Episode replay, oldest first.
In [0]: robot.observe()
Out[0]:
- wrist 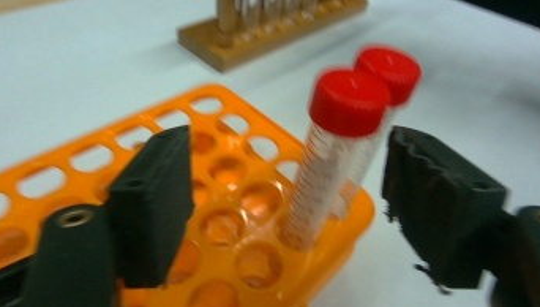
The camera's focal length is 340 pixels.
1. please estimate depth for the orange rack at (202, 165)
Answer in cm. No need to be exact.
approx. 16 cm
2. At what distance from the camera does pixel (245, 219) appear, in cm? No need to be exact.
approx. 15 cm
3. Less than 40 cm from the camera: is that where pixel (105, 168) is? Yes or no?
yes
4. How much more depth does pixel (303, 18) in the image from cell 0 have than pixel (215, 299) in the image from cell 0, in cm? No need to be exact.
approx. 24 cm
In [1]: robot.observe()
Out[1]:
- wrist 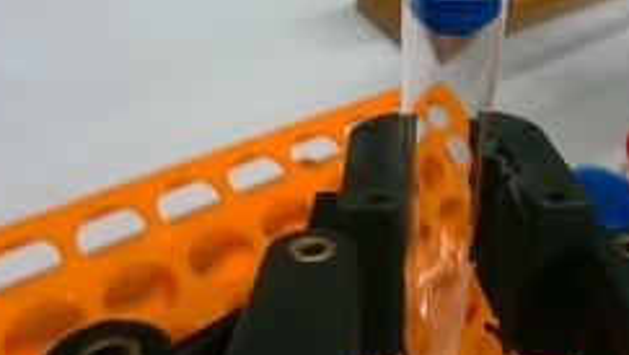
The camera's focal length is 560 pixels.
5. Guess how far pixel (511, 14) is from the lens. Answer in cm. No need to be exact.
approx. 33 cm
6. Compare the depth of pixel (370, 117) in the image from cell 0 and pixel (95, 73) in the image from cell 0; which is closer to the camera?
pixel (370, 117) in the image from cell 0
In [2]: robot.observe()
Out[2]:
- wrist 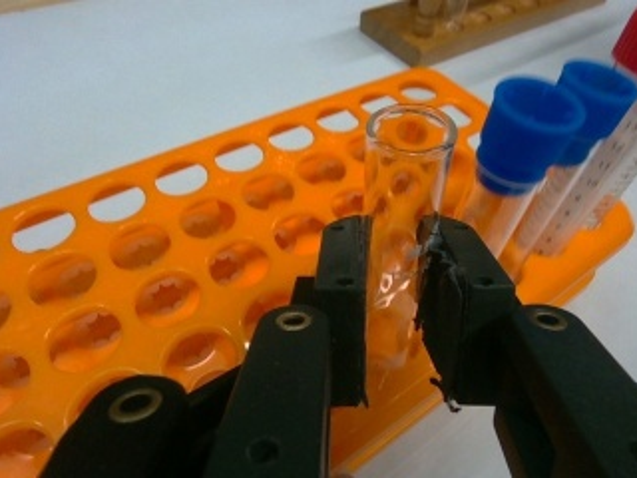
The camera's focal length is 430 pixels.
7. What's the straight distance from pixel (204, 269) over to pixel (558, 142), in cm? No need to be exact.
approx. 10 cm
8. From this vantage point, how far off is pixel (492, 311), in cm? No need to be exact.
approx. 7 cm
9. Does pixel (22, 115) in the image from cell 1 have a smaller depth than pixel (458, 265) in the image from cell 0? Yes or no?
no
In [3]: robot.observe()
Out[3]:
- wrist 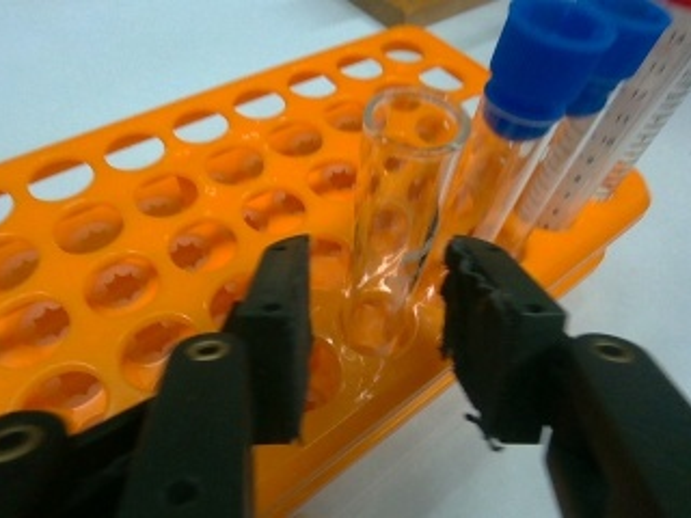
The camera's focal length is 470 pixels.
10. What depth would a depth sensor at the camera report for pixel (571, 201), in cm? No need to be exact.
approx. 13 cm
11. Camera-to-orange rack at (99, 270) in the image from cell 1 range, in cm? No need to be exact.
approx. 16 cm
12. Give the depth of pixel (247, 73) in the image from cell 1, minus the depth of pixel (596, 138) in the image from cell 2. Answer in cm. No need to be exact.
21 cm
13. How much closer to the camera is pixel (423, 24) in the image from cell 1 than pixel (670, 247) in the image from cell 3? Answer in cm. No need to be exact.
14 cm
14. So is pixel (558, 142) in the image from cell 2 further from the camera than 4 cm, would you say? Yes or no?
yes
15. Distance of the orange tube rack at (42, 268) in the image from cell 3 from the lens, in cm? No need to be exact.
approx. 12 cm
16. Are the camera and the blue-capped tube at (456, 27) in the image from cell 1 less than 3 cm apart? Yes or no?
no
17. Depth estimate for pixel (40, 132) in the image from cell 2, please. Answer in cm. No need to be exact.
approx. 25 cm
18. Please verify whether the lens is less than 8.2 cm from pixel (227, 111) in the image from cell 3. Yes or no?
no
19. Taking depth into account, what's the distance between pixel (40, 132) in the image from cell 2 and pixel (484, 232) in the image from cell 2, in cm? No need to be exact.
approx. 26 cm
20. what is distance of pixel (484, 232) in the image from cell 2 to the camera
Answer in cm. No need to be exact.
approx. 8 cm
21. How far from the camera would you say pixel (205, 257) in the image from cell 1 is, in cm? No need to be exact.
approx. 17 cm
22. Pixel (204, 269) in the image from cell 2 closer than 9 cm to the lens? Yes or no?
no
